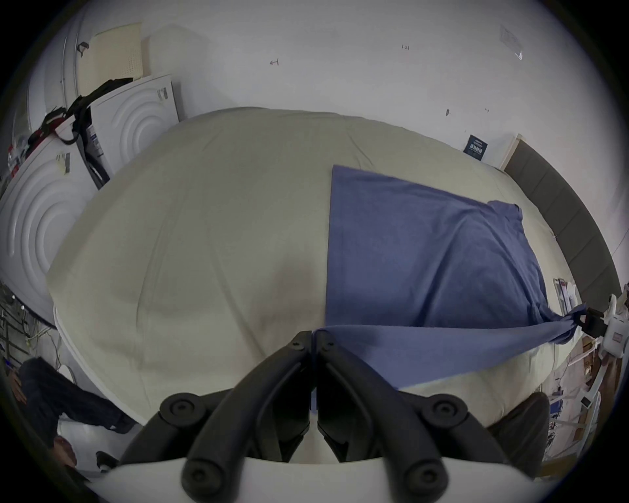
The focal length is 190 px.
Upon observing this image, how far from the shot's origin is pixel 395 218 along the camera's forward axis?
0.30 m

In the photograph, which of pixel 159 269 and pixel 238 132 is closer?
pixel 159 269

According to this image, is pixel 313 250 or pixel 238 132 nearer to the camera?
pixel 313 250

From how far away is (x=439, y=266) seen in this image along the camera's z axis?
9.69 inches

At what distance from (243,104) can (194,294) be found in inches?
43.55

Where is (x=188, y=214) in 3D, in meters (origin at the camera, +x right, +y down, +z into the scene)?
(-0.224, -0.067, 0.277)

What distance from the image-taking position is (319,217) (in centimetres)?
28.8

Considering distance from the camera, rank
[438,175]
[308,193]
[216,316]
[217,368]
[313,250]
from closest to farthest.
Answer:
[217,368] < [216,316] < [313,250] < [308,193] < [438,175]

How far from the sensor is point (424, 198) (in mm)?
335

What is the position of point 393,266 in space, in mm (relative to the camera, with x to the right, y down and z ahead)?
(111, 19, 245)

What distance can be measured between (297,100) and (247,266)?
3.261 feet

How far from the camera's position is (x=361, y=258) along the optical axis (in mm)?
249

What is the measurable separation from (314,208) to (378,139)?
1.489 ft

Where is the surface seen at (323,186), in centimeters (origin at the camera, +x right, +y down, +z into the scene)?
(1.6, -12.4, 33.4)

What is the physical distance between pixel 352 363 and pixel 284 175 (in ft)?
1.15

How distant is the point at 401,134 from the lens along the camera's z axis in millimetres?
653

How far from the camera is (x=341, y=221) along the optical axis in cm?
28.4

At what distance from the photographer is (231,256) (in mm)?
238

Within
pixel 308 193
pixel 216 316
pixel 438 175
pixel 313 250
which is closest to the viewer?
pixel 216 316

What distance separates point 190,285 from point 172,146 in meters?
0.58

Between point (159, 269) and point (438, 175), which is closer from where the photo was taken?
point (159, 269)

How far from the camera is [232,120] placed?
23.06 inches

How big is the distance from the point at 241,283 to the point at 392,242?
222 millimetres
